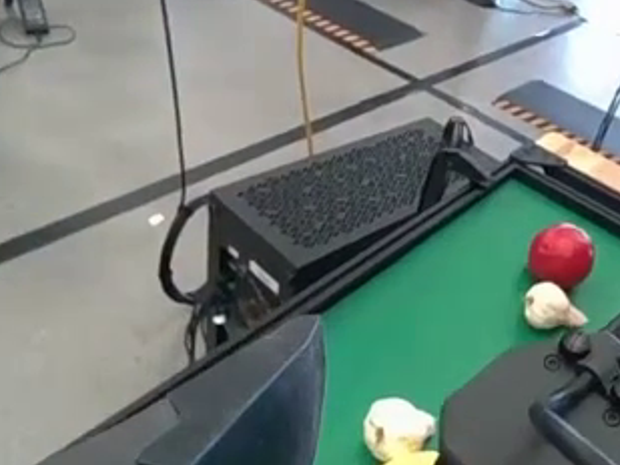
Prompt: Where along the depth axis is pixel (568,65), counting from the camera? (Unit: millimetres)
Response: About 3531 mm.

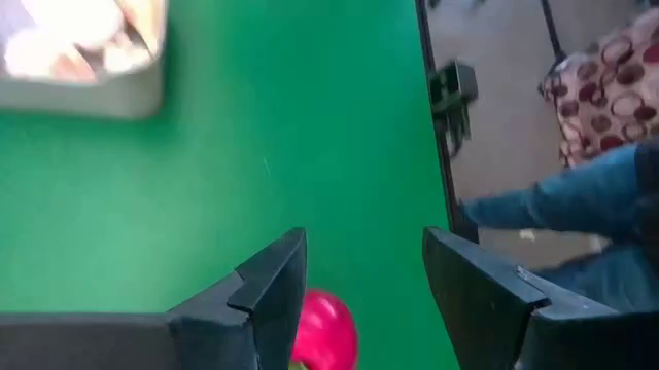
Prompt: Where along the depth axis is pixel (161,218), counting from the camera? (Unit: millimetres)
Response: About 253 mm.

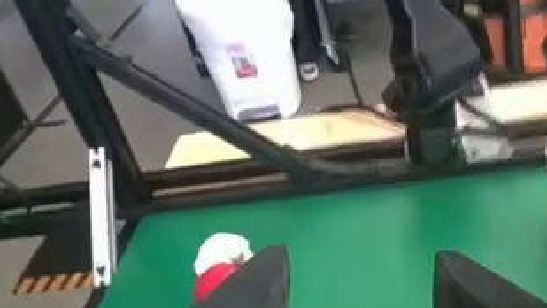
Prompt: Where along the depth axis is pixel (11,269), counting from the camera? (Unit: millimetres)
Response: About 2186 mm.

